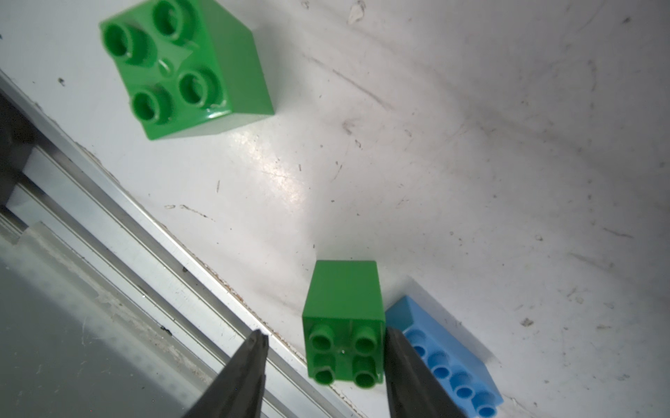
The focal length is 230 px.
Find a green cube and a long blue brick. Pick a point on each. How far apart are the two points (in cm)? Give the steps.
Green cube: pixel (343, 312), depth ≈ 8.9 cm
Long blue brick: pixel (459, 370), depth ≈ 11.3 cm
Difference in the image plane ≈ 6.8 cm
Depth difference = 11.3 - 8.9 = 2.4 cm
Distance = √(difference in the image plane² + depth difference²) = √(6.8² + 2.4²) = 7.2 cm
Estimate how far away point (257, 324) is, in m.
0.145
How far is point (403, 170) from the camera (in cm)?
10.6
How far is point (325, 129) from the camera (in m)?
0.104
